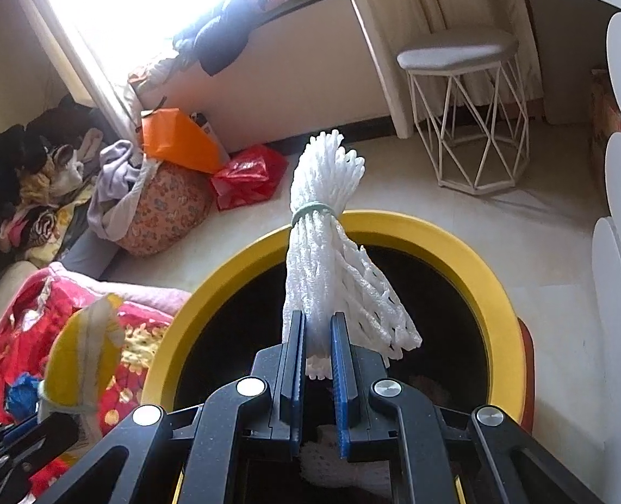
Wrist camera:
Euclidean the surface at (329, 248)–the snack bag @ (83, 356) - 12 centimeters.
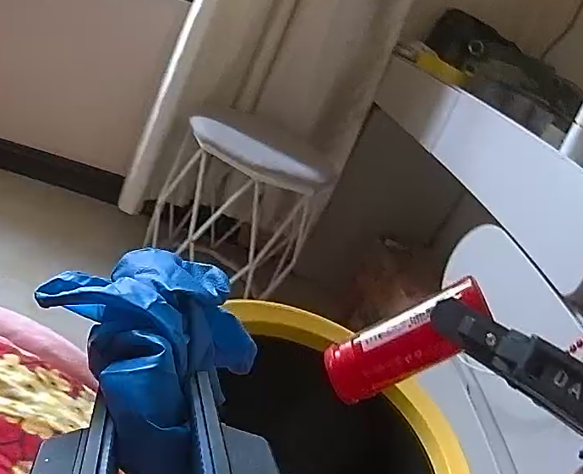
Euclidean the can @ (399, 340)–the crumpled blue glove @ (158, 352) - 19 centimeters.
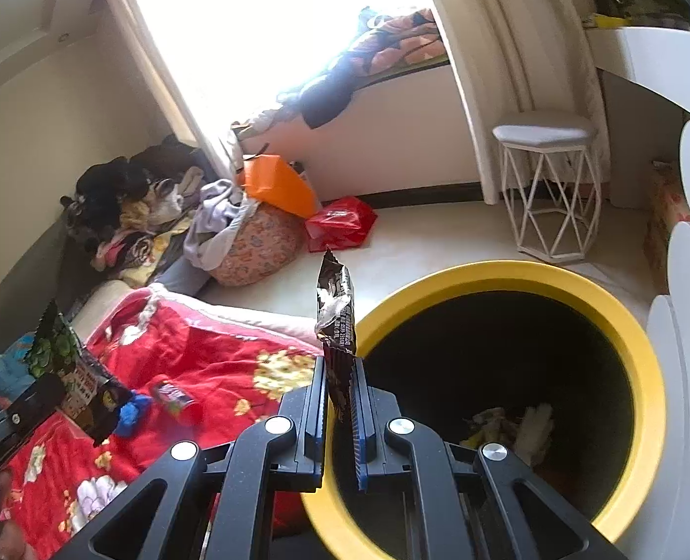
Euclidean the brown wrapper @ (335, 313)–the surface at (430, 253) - 111 centimeters.
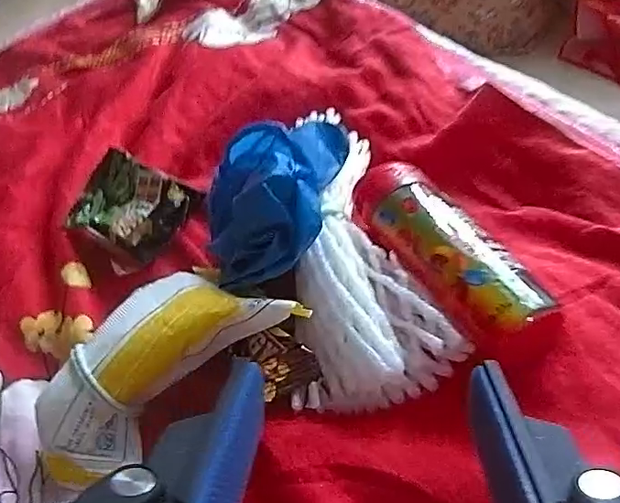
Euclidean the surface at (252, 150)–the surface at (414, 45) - 18 centimeters.
